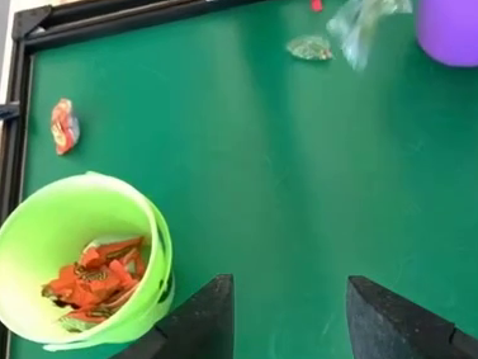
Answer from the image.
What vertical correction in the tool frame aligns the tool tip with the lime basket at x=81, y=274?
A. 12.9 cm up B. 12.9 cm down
B. 12.9 cm down
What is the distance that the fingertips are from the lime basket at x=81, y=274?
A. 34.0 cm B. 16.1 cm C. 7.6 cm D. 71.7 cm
A. 34.0 cm
